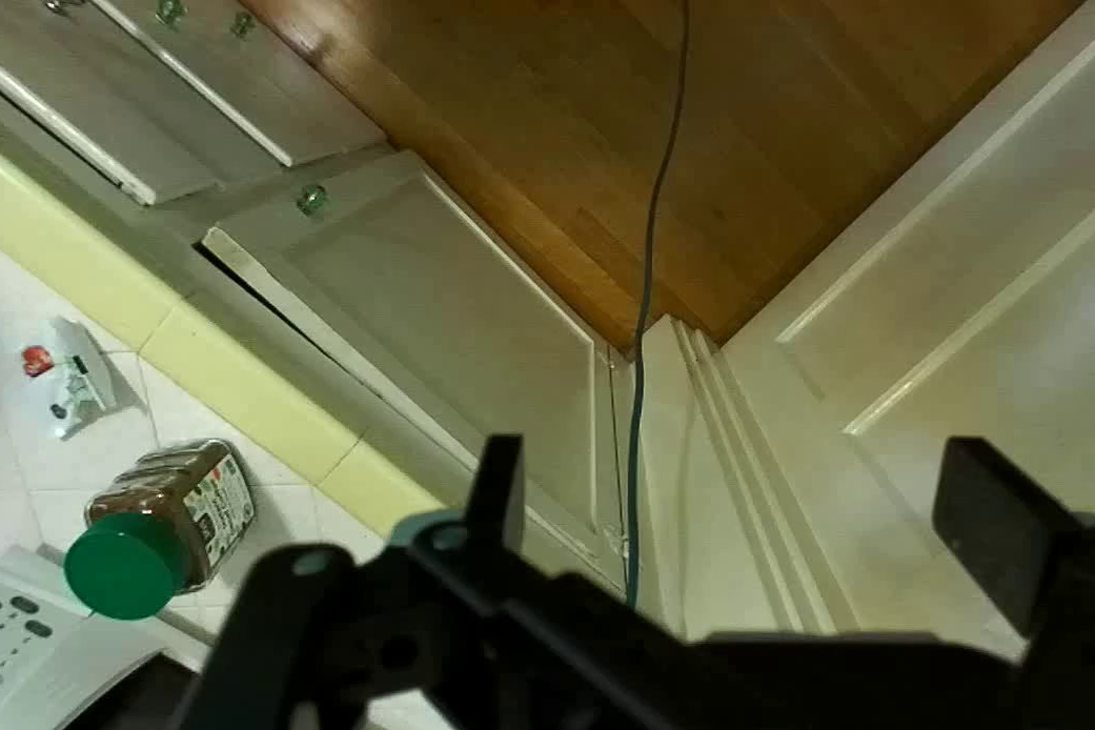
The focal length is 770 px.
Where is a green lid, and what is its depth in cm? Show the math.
Pixel: (125, 566)
Endpoints: (88, 605), (167, 525)
Size in pixels = √((167 - 88)² + (605 - 525)²) = 112 px
Actual size ≈ 6.6 cm
Depth = focal length · actual size / size in pixels = 770 · 6.6 / 112 = 45.4 cm
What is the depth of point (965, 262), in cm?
102.8
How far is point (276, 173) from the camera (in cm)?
85.5
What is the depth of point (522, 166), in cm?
134.2
